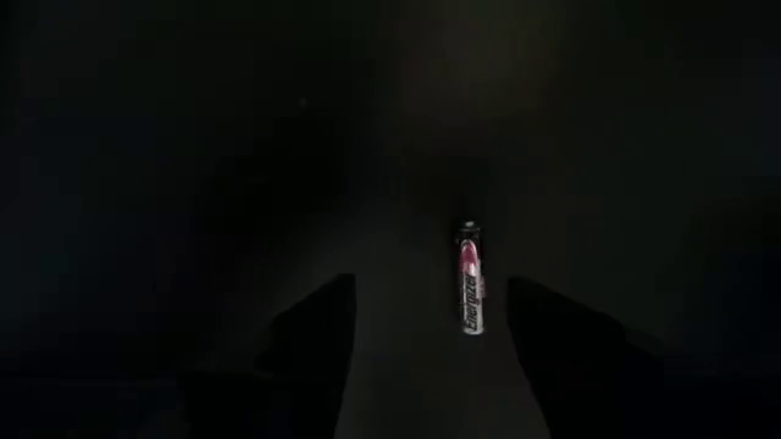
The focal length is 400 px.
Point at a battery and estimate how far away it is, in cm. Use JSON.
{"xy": [470, 281], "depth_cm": 14.5}
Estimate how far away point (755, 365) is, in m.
0.182
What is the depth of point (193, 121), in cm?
12.0
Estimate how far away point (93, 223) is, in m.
0.124
